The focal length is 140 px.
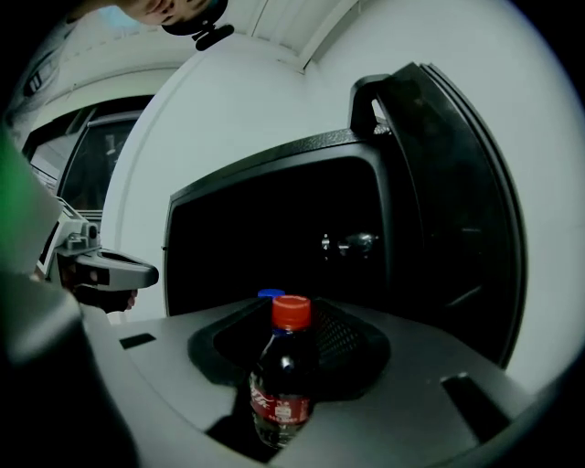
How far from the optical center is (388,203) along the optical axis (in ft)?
0.284

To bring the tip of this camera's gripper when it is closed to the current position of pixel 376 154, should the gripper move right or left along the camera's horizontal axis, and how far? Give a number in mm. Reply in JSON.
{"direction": "right", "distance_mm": 72}

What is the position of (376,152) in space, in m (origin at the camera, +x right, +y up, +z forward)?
(0.066, 0.062, 0.089)

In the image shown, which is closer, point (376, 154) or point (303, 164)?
point (376, 154)

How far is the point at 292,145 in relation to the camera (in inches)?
4.77

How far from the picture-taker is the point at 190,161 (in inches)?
19.12

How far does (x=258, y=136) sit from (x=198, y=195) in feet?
2.146

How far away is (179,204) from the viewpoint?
204 millimetres

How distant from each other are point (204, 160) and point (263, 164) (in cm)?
58.1

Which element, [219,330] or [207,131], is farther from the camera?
[207,131]

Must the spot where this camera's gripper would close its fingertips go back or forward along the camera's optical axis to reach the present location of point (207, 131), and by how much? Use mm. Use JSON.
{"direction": "forward", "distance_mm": 420}

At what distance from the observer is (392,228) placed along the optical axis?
0.085 m

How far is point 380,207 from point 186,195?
0.272m

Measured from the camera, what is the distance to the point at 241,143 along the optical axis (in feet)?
1.968

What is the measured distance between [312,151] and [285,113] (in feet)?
3.123

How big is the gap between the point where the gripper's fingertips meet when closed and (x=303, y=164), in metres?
0.113

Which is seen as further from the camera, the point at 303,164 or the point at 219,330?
the point at 303,164

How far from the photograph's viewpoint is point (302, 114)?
802 millimetres

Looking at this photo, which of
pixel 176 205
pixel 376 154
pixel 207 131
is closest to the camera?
pixel 376 154

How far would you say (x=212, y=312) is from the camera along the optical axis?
0.061 meters

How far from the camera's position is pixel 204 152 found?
1.691 feet

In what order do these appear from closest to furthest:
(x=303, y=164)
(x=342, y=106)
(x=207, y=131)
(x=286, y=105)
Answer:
(x=303, y=164)
(x=207, y=131)
(x=342, y=106)
(x=286, y=105)

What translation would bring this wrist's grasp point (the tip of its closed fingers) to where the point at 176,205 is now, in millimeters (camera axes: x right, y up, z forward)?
(-206, 102, 102)

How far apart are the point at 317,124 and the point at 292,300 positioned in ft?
3.310

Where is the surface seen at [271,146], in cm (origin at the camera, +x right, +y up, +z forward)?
(-11.4, 45.7, 66.9)

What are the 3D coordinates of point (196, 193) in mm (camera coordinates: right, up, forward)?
(-146, 58, 181)
